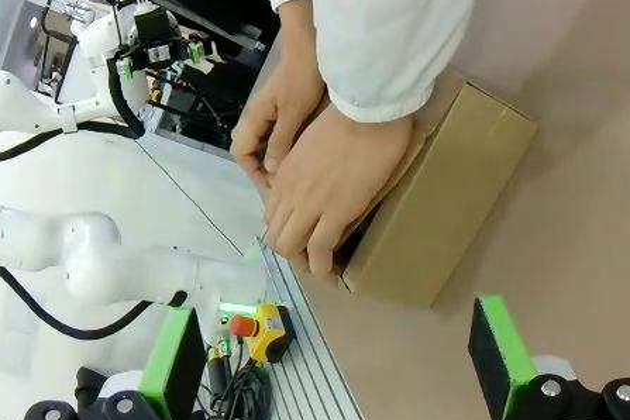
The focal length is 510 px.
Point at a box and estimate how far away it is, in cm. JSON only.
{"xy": [406, 247], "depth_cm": 38.4}
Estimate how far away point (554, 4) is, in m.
0.40
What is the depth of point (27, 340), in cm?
201.5
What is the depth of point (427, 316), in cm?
42.1
